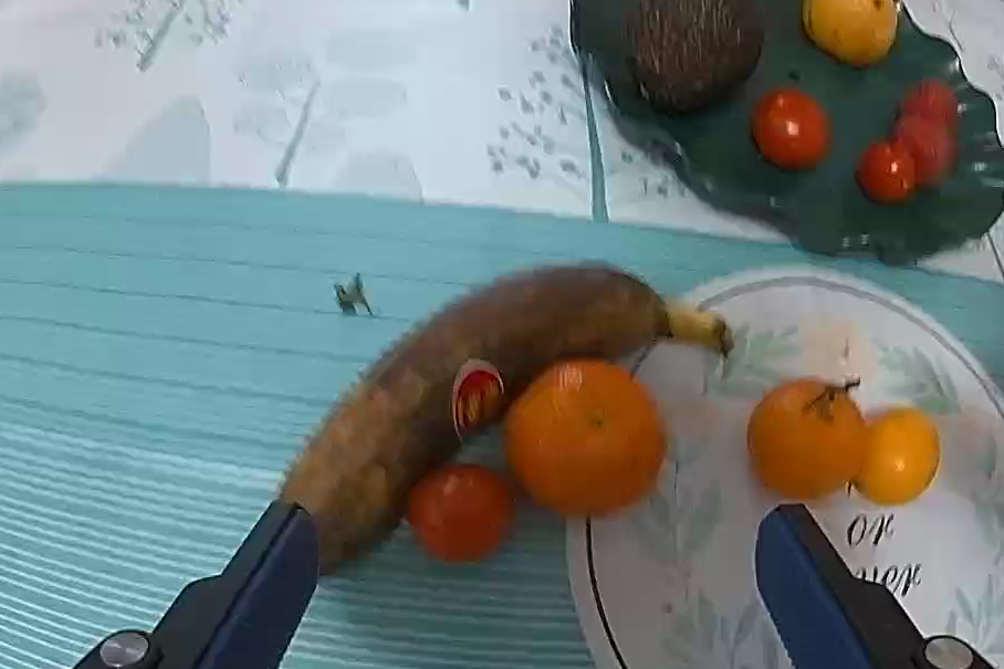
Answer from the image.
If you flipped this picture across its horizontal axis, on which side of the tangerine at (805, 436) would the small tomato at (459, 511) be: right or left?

left

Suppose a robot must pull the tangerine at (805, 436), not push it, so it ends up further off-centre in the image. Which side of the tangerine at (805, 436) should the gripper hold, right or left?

right

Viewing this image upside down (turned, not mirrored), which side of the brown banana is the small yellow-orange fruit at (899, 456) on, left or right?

left

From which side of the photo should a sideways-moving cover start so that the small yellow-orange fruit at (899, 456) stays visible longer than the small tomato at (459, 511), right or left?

left

